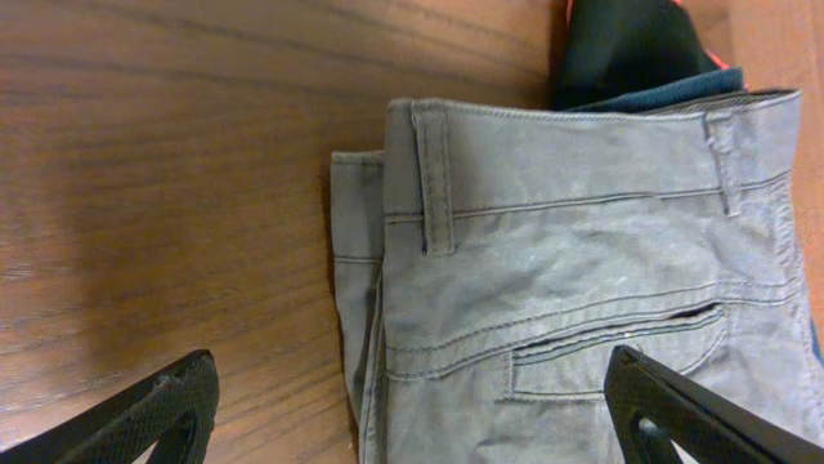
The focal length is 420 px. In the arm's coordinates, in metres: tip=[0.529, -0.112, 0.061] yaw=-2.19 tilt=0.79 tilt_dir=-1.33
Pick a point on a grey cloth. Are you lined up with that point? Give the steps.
Grey cloth: at (554, 236)
Spot straight below the gripper: (303, 346)
Offset right in the image ≈ 0.082 m
Offset up in the image ≈ 0.042 m
Image right, in the arm's axes = (cos(yaw), sin(yaw)) = (cos(-2.19), sin(-2.19)) = (-0.580, -0.814)
Image up, in the arm's axes = (-sin(yaw), cos(yaw)) = (0.814, -0.580)
Move = offset right × image right + offset up × image up = 0.082 × (-0.580, -0.814) + 0.042 × (0.814, -0.580) = (-0.013, -0.091) m
Target = tip + move = (0.529, -0.112) + (-0.013, -0.091) = (0.516, -0.203) m
Distance to move = √((-0.013)² + (-0.091)²) = 0.092 m
Lined up (within 0.02 m)? 0.092 ≥ 0.02, so no
